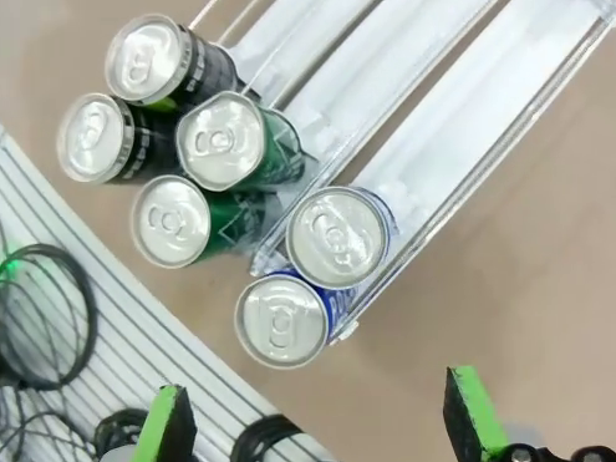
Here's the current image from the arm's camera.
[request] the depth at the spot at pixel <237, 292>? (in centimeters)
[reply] 39 centimeters
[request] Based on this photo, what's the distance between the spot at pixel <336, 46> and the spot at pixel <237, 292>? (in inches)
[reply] 9 inches
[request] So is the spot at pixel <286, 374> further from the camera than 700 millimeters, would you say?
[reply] no
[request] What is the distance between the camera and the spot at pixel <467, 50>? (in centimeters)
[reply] 33 centimeters
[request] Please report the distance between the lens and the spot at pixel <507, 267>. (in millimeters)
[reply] 337 millimeters
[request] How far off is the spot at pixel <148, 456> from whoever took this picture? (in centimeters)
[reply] 10 centimeters
